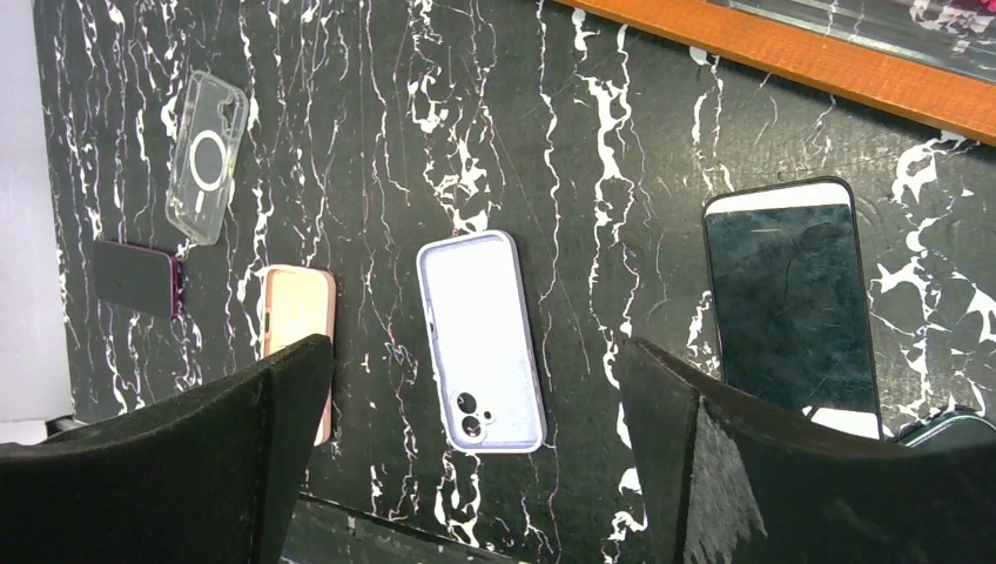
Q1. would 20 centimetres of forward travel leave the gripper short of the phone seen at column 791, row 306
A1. no

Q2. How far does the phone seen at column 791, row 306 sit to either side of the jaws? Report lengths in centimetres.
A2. right 16.5

